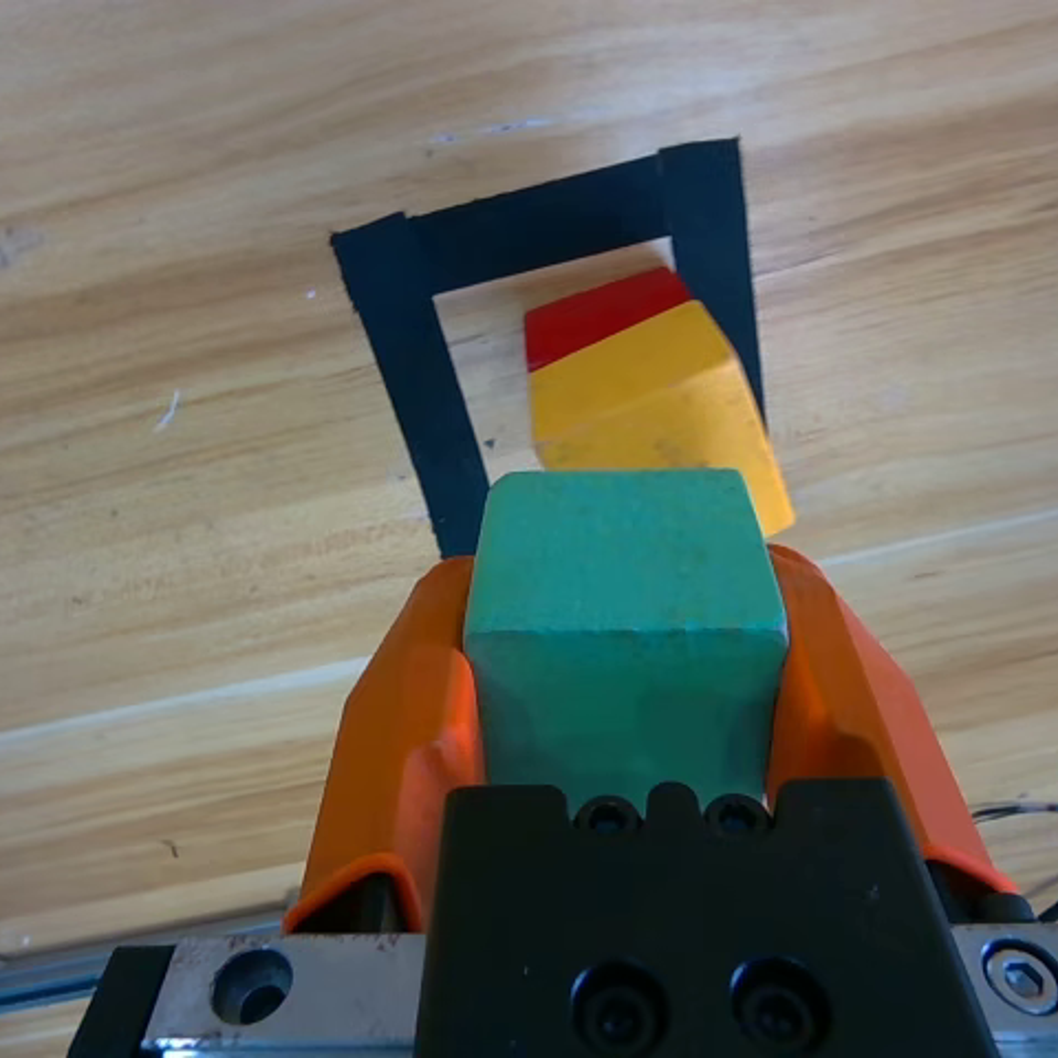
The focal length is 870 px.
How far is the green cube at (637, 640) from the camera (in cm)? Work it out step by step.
Physical span ~ 4.2 cm
Opposite edges: (463, 640), (787, 640)
Apparent span = 787 - 463 = 324 px
Distance from the camera = focal length * physical span / apparent span = 870 * 4.2 / 324 = 11.3 cm
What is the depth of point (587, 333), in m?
0.198
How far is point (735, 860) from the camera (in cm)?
7.3
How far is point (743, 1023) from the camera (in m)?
0.062
